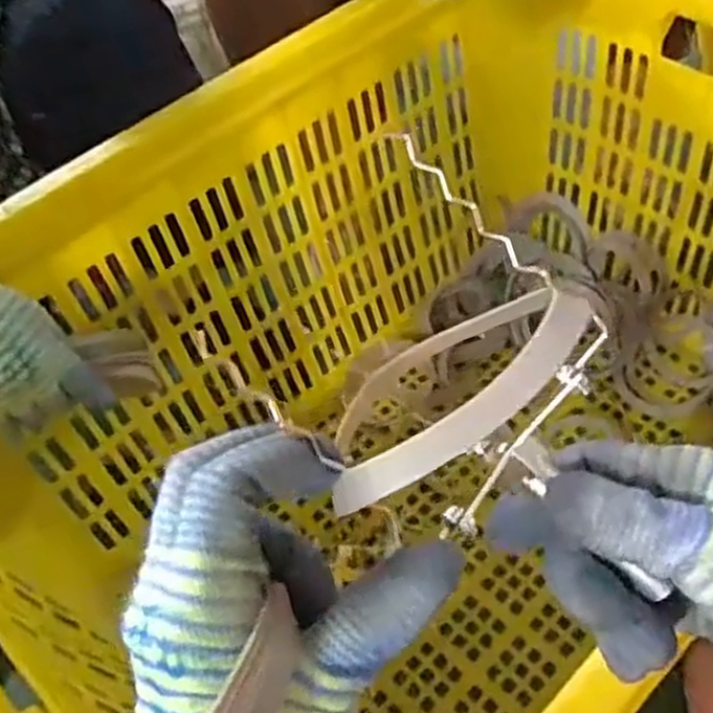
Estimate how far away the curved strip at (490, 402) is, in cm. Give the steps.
Edge pixels: (339, 451), (596, 311)
Physical size ≈ 9.3 cm
Apparent size = √((596 - 339)² + (451 - 311)²) = 293 px
Focal length ≈ 830 px
Depth = focal length · physical size / apparent size = 830 · 9.3 / 293 = 26.3 cm
